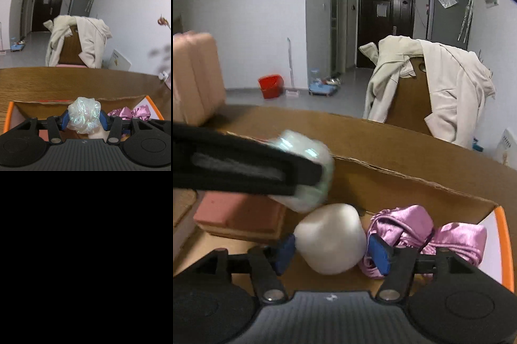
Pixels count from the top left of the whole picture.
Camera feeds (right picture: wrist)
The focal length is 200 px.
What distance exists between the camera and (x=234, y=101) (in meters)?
2.448

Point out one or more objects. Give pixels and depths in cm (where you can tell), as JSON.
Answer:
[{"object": "red bucket", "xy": [270, 86], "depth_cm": 236.9}, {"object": "pink block", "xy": [239, 214], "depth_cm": 17.1}, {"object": "pink suitcase", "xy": [175, 79]}, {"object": "pearl-white soft ball", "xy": [330, 239], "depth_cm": 12.9}, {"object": "pink satin scrunchie", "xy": [424, 233], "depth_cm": 15.5}]

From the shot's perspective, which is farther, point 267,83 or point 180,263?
point 267,83

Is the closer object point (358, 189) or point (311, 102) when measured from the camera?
point (358, 189)

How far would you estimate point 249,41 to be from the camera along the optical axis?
2128mm

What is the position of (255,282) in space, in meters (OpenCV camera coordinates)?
(-0.032, 0.040, 0.058)

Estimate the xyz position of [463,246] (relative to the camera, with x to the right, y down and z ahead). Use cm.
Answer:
(9.9, 5.8, 13.2)

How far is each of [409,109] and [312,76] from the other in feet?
6.911

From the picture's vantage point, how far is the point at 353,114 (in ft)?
6.958

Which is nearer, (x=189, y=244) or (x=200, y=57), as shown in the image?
(x=189, y=244)

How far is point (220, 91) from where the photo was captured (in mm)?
394

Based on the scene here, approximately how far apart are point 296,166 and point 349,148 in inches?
9.55

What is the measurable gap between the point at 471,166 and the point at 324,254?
0.319 m

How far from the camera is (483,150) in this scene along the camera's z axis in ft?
4.019

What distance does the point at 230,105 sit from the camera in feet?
1.564

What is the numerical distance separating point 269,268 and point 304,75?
8.896ft

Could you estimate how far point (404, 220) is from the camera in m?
0.155

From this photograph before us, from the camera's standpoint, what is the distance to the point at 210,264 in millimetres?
64
